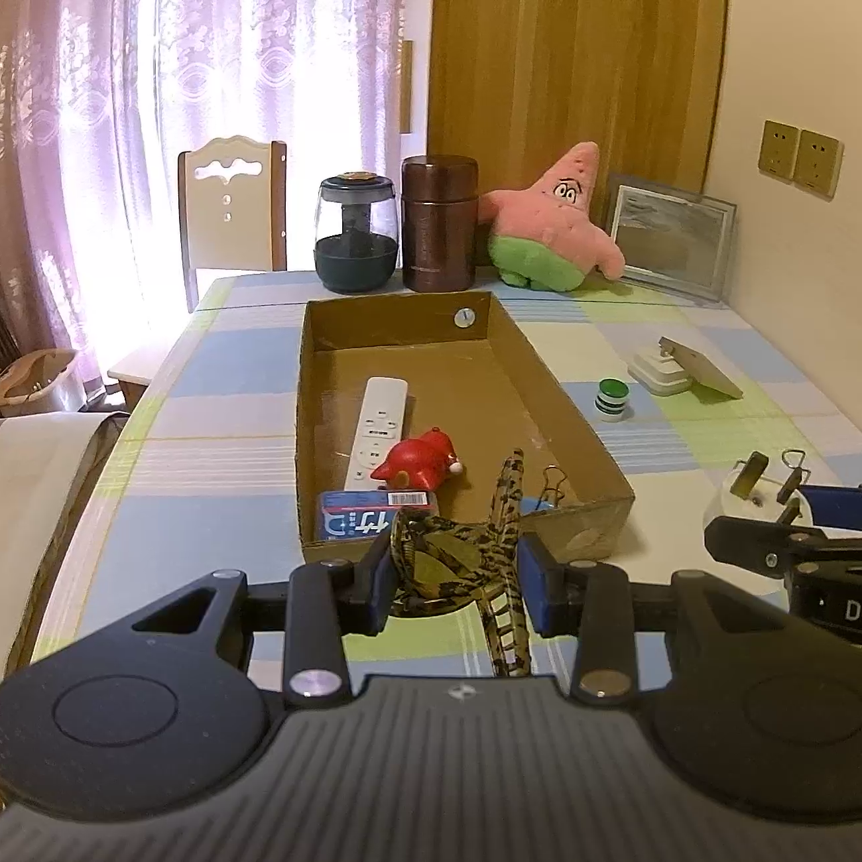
1. Need the red toy's length.
roughly 64 millimeters
2. How far off is the cardboard box from whoever took this picture?
roughly 364 millimeters
3. Which is at less depth: the binder clip or the blue packet?
the blue packet
4. How far is the white remote @ (376,428) located from the blue packet @ (361,523)?
roughly 124 millimeters
